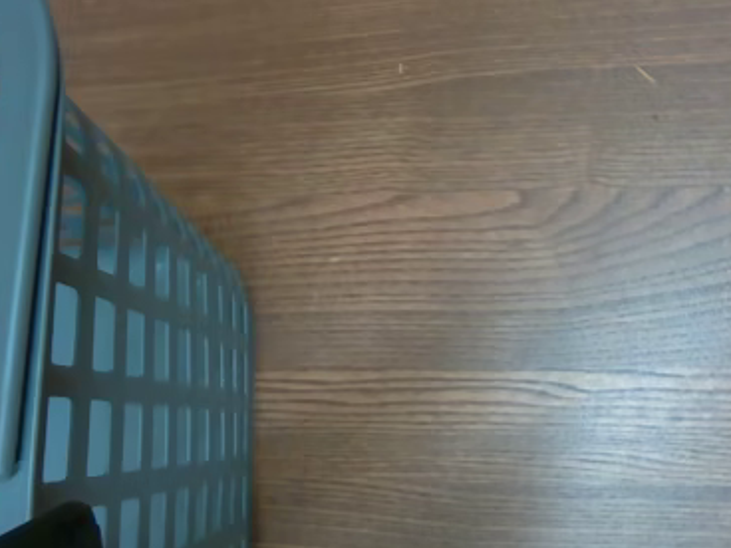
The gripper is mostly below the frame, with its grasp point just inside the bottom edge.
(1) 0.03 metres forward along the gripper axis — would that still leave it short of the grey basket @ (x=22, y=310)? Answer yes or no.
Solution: Yes.
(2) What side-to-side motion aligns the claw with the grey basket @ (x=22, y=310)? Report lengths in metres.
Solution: 0.100 to the left
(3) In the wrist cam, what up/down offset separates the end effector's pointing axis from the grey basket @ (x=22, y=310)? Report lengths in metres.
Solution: 0.003 up
